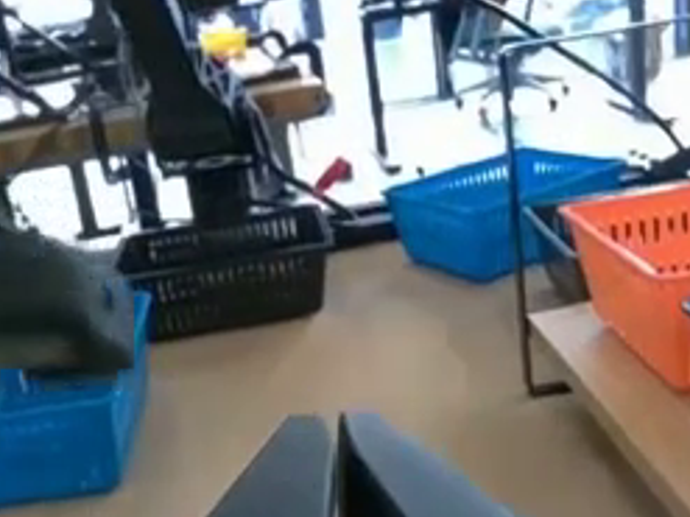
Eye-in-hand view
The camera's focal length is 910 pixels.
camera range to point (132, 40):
62cm
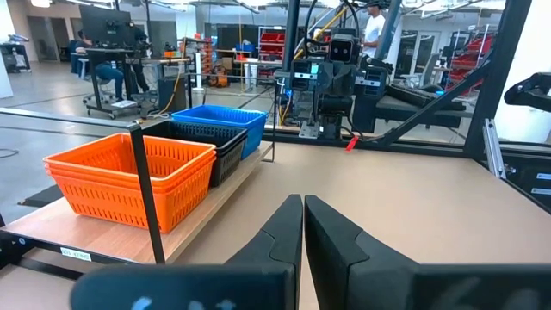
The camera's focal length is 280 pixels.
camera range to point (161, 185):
29cm
